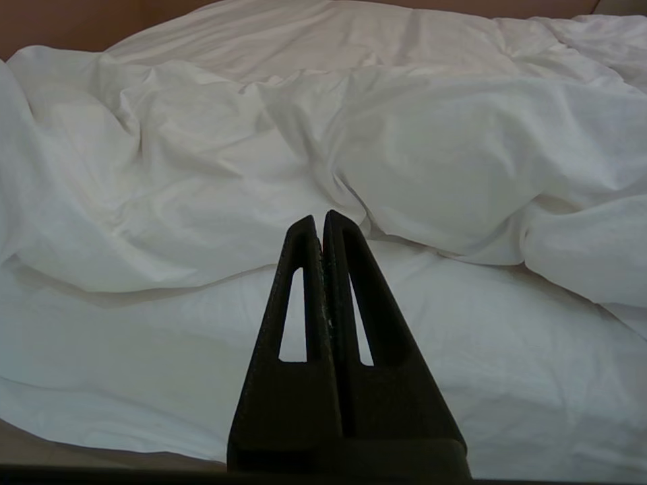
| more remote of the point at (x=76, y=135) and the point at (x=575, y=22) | The point at (x=575, y=22). |
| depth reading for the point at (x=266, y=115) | 0.52 m. |
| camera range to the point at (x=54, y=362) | 0.55 m. |
